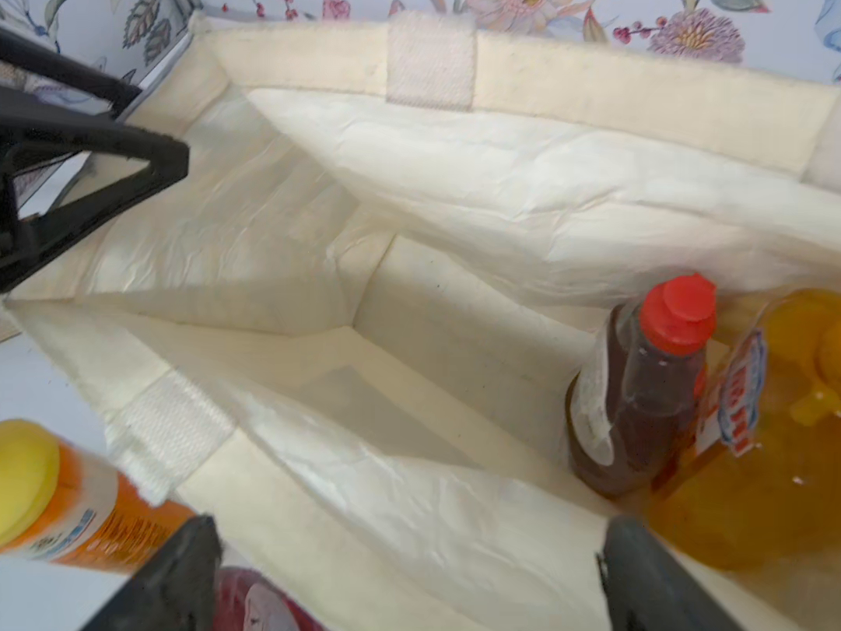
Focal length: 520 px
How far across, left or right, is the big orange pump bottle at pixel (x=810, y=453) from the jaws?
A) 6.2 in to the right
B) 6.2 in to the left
A
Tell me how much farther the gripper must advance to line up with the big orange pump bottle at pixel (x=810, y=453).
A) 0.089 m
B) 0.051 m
A
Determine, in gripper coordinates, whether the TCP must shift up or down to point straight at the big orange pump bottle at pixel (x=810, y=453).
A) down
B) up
A
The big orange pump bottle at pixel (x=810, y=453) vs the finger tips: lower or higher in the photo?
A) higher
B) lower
A
